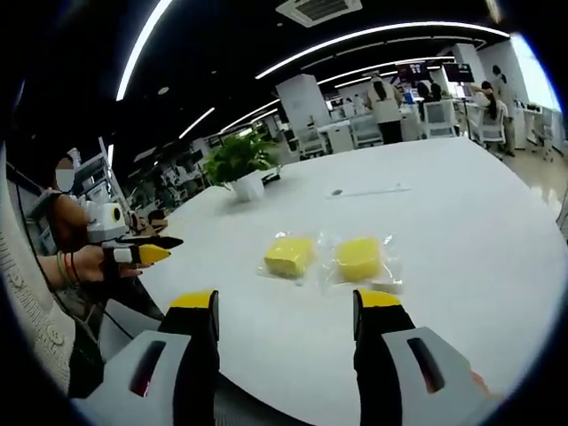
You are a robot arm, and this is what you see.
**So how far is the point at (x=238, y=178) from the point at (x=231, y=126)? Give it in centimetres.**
Around 526.9 cm.

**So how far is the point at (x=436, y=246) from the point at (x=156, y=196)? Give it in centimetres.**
Around 625.0 cm.

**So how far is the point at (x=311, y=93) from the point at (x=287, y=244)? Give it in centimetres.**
Around 565.0 cm.

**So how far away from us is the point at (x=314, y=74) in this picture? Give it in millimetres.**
Around 4758 mm.

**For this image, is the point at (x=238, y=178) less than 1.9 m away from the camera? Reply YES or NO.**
YES.

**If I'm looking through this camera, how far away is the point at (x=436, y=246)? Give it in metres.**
Around 0.259 m.

